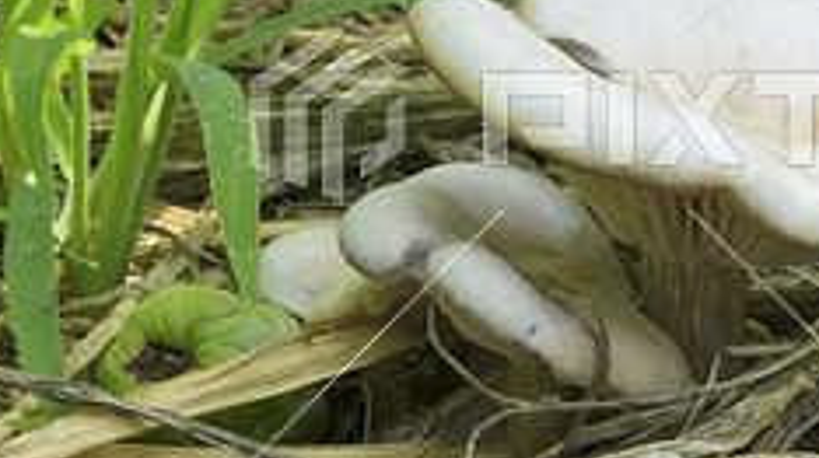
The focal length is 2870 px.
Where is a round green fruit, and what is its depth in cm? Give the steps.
Pixel: (194, 347)
Edges: (120, 330), (306, 400)
Size in pixels = sqrt((306 - 120)^2 + (400 - 330)^2) = 199 px
Real size: about 3.7 cm
Depth = focal length * real size / size in pixels = 2870 * 3.7 / 199 = 53.4 cm
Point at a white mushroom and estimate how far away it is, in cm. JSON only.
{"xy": [740, 113], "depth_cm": 52.9}
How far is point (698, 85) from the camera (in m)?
0.528
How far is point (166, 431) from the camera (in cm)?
52.2
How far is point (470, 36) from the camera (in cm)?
47.6
